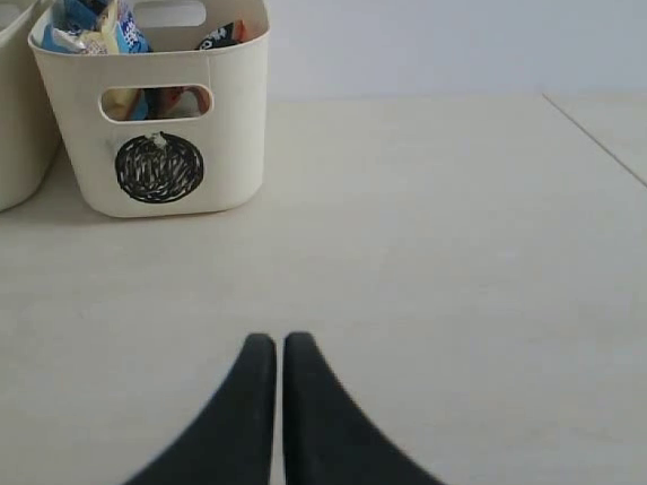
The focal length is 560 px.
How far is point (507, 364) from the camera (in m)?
0.340
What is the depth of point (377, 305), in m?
0.382
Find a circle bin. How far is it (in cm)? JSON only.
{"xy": [180, 166], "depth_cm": 43.5}
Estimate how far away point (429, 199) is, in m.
0.492
